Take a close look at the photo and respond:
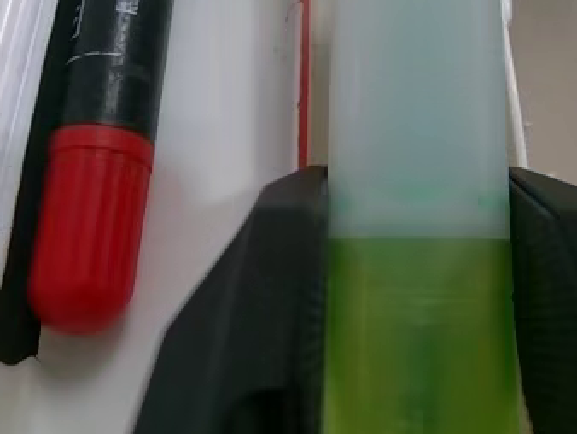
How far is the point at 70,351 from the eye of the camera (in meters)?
0.123

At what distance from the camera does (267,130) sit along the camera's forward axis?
5.34 inches

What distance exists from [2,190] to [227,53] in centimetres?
5.3

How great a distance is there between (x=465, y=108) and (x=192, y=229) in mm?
61

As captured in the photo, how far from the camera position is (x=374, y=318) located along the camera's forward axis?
3.56 inches

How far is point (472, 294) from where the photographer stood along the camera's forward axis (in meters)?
0.088

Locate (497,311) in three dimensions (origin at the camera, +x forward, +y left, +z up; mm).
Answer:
(88, -28, -13)

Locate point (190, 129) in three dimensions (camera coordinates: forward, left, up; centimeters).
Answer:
(14.0, 2.0, 1.8)

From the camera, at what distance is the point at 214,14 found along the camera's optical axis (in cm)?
14.8

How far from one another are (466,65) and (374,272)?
0.034m

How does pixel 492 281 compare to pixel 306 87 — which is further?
pixel 306 87

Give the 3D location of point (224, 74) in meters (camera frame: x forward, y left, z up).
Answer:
(0.143, 0.014, 0.030)

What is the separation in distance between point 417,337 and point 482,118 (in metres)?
0.032

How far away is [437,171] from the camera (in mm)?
91

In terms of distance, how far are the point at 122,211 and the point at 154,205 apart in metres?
0.019

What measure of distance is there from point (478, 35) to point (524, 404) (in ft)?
0.176

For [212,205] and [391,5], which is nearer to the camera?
[391,5]

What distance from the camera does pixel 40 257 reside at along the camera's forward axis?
0.114 metres

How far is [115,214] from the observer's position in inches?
4.57

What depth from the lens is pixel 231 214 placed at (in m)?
0.131

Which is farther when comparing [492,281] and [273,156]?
[273,156]
